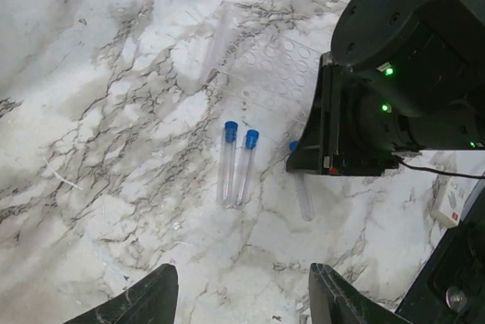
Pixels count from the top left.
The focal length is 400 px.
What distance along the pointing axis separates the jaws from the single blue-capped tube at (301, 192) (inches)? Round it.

roughly 8 inches

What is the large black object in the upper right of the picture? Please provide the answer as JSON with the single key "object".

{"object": "robotic arm"}

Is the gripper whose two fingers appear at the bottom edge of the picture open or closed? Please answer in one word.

Open

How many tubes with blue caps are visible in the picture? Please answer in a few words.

Three tubes.

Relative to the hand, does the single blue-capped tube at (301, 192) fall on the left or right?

right

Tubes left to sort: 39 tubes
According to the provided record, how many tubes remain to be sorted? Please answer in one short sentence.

There are 39 tubes left to sort.

